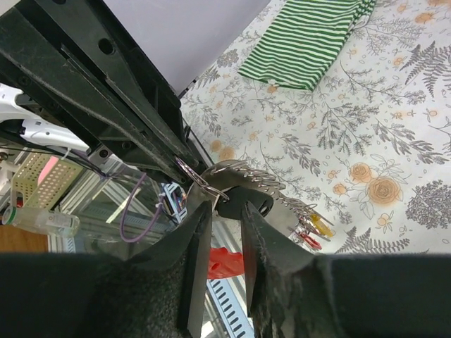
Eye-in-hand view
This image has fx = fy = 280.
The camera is 41.6 cm above the work surface.
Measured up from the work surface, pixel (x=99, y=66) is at 36.2 cm.
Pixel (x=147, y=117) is 34.2 cm above the work surface.
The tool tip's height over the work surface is 29.7 cm.
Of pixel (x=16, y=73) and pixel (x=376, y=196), pixel (x=376, y=196) is lower.
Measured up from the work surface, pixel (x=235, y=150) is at 0.0 cm.
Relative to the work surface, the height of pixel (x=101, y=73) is 35.9 cm.
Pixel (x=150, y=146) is 33.7 cm above the work surface.
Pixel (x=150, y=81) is 32.2 cm above the work surface.
